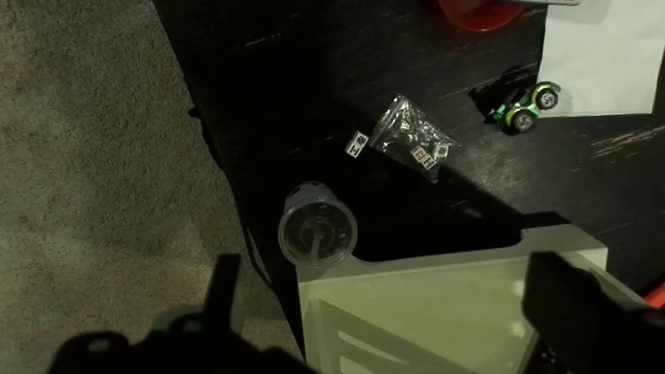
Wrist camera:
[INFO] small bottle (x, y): Not visible.
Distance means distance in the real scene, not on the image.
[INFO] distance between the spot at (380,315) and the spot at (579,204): 13.5 in.
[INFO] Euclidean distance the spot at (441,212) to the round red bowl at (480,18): 10.5 in.
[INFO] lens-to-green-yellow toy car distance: 27.4 in.
